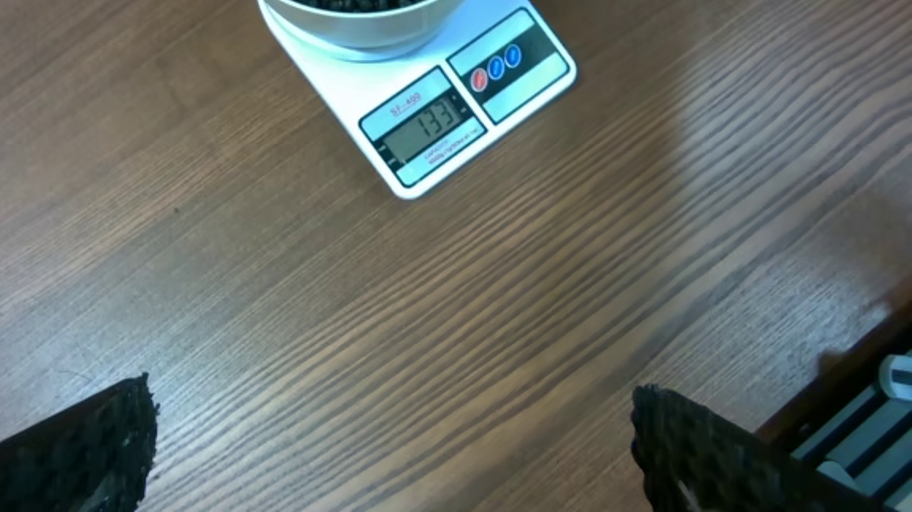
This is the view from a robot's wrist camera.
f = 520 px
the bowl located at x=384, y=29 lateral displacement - 1.2 centimetres left
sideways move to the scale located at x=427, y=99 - 1.3 centimetres right
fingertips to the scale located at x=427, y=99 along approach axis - 26.7 centimetres
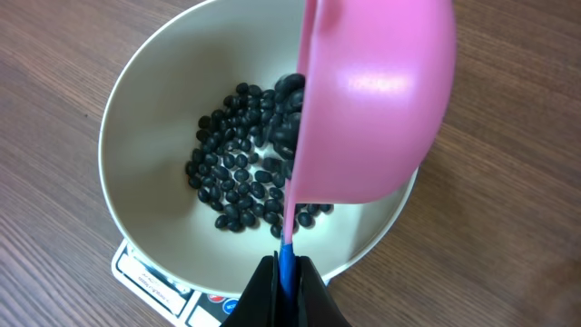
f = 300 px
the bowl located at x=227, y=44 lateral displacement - 4.2 centimetres left
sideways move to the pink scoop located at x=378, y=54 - 2.1 centimetres right
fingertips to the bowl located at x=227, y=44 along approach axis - 14.3 centimetres
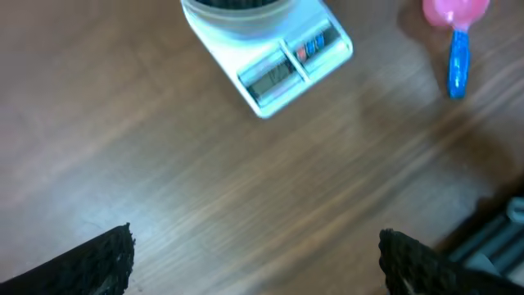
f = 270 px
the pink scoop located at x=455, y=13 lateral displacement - 24.0 centimetres right
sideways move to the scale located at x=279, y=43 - 2.0 centimetres right
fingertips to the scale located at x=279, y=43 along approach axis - 27.9 centimetres
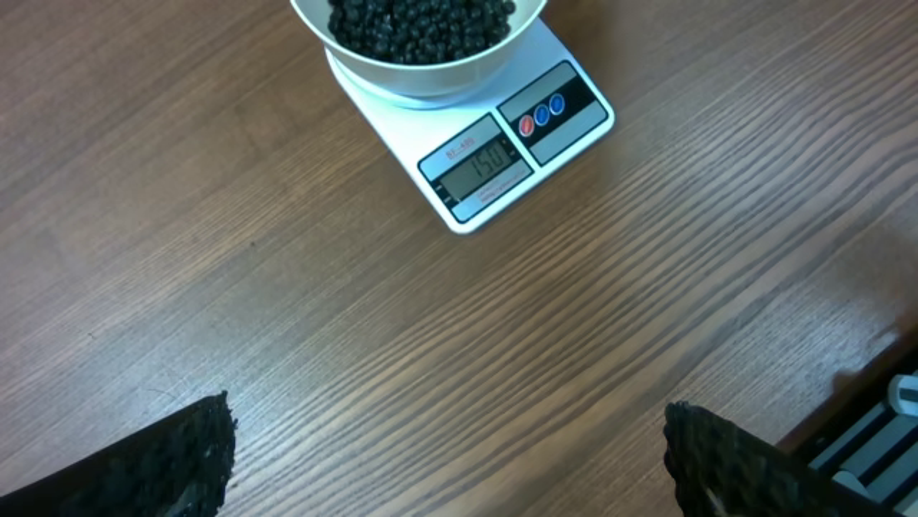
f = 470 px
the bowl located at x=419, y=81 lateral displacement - 2.4 centimetres left
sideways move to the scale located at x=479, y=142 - 1.3 centimetres right
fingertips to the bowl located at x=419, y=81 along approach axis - 22.0 centimetres
